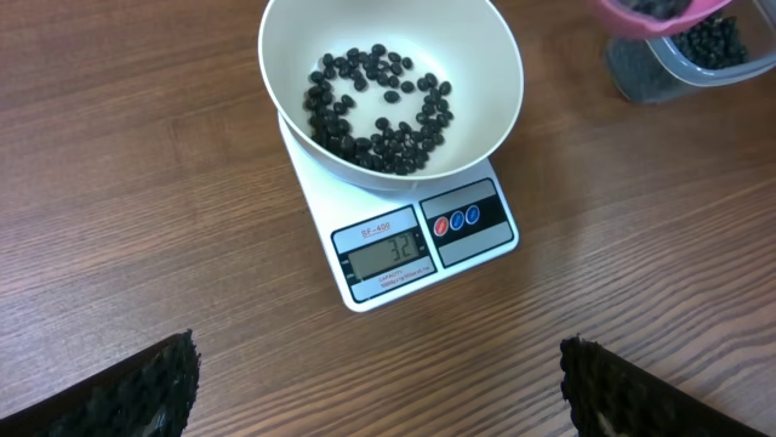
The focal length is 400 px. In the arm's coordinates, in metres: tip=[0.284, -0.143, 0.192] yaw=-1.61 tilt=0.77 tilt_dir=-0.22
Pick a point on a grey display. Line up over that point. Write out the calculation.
Grey display: pixel (394, 250)
Going straight down, the gripper lands at: (340, 346)
Gap right in the image ≈ 0.036 m
Gap up in the image ≈ 0.069 m
Image right, in the arm's axes = (cos(yaw), sin(yaw)) = (cos(-1.61), sin(-1.61)) = (-0.039, -0.999)
Image up, in the arm's axes = (-sin(yaw), cos(yaw)) = (0.999, -0.039)
Move = gap right × image right + gap up × image up = 0.036 × (-0.039, -0.999) + 0.069 × (0.999, -0.039) = (0.068, -0.039) m
Target = tip + move = (0.284, -0.143) + (0.068, -0.039) = (0.352, -0.182) m
Distance to move = √(0.068² + (-0.039)²) = 0.078 m
Lined up already (within 0.02 m)? 0.078 ≥ 0.02, so no
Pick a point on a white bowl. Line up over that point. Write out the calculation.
White bowl: pixel (454, 37)
Going straight down, the gripper lands at: (340, 346)
Gap right in the image ≈ 0.072 m
Gap up in the image ≈ 0.226 m
Image right, in the arm's axes = (cos(yaw), sin(yaw)) = (cos(-1.61), sin(-1.61)) = (-0.039, -0.999)
Image up, in the arm's axes = (-sin(yaw), cos(yaw)) = (0.999, -0.039)
Move = gap right × image right + gap up × image up = 0.072 × (-0.039, -0.999) + 0.226 × (0.999, -0.039) = (0.223, -0.081) m
Target = tip + move = (0.284, -0.143) + (0.223, -0.081) = (0.507, -0.224) m
Distance to move = √(0.223² + (-0.081)²) = 0.237 m
Lined up already (within 0.02 m)? 0.237 ≥ 0.02, so no
